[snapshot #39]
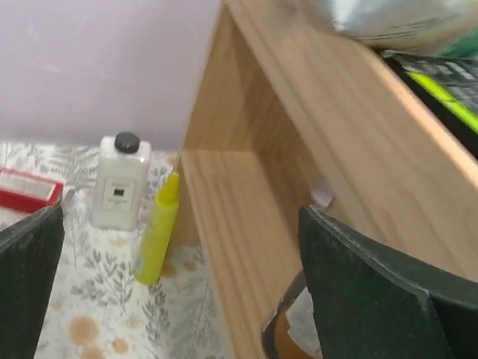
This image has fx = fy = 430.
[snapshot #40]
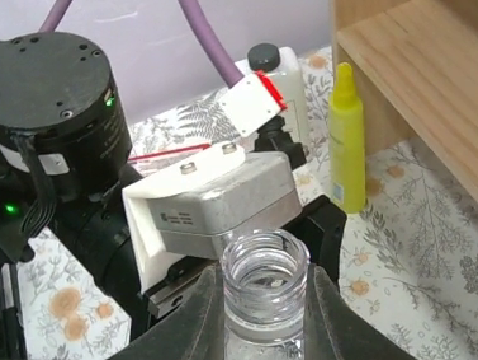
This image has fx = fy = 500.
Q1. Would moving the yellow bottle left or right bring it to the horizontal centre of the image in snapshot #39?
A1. right

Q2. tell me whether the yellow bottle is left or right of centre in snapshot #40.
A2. right

